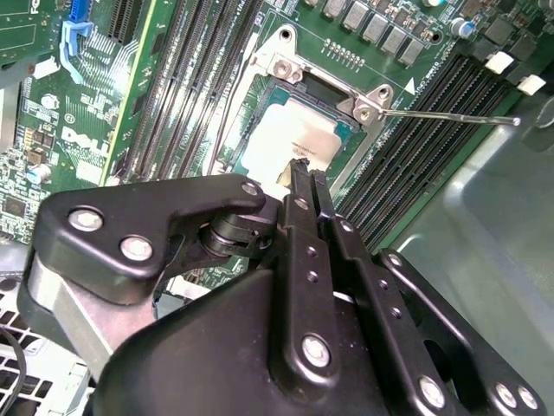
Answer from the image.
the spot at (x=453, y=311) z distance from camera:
11 centimetres
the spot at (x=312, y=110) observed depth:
17 centimetres
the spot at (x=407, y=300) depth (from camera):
11 centimetres
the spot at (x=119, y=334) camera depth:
6 centimetres
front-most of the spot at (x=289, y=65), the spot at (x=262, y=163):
The spot at (x=289, y=65)
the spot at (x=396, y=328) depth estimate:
8 centimetres
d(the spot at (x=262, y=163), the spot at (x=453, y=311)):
11 centimetres
